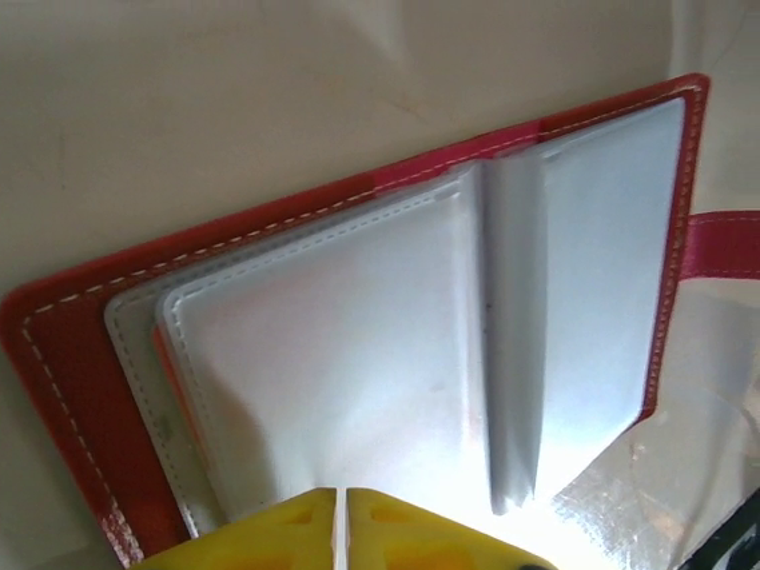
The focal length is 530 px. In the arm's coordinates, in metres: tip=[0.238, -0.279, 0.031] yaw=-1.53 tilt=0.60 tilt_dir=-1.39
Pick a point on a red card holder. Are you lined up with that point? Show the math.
Red card holder: at (52, 330)
Spot straight below the gripper: (301, 473)
Error right in the picture ≈ -0.037 m
Error up in the picture ≈ 0.041 m
Picture right, in the arm's axes = (cos(yaw), sin(yaw)) = (cos(-1.53), sin(-1.53)) = (0.041, -0.999)
Picture up, in the arm's axes = (-sin(yaw), cos(yaw)) = (0.999, 0.041)
Move = error right · picture right + error up · picture up = -0.037 · (0.041, -0.999) + 0.041 · (0.999, 0.041) = (0.039, 0.039) m
Target = tip + move = (0.238, -0.279) + (0.039, 0.039) = (0.277, -0.240) m
Length of the move = √(0.039² + 0.039²) = 0.055 m
Lined up (within 0.02 m)? 0.055 ≥ 0.02, so no
